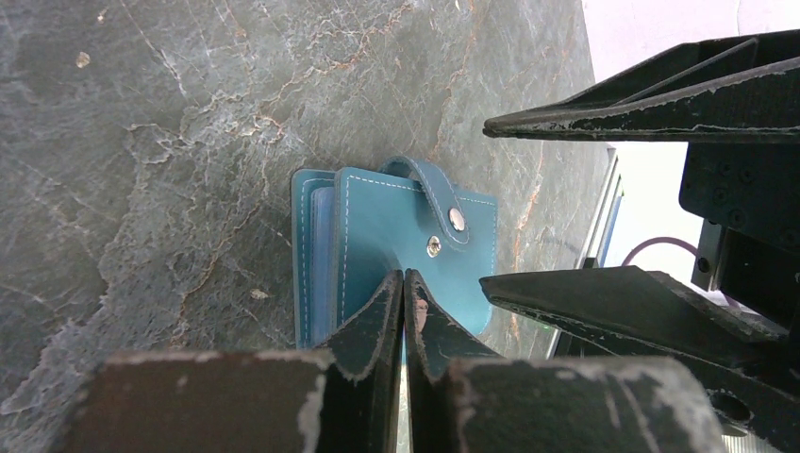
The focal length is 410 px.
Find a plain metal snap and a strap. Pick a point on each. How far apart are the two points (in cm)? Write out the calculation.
Plain metal snap: at (434, 244), depth ~ 17.0 cm
Strap: at (401, 165), depth ~ 17.0 cm
Difference across the image ~ 3.6 cm
Depth difference = 17.0 - 17.0 = 0.0 cm
Straight-line distance = sqrt(difference across the image**2 + depth difference**2) = sqrt(3.6**2 + 0.0**2) = 3.6 cm
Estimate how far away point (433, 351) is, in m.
0.08
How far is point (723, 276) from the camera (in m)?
0.15
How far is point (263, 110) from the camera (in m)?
0.13
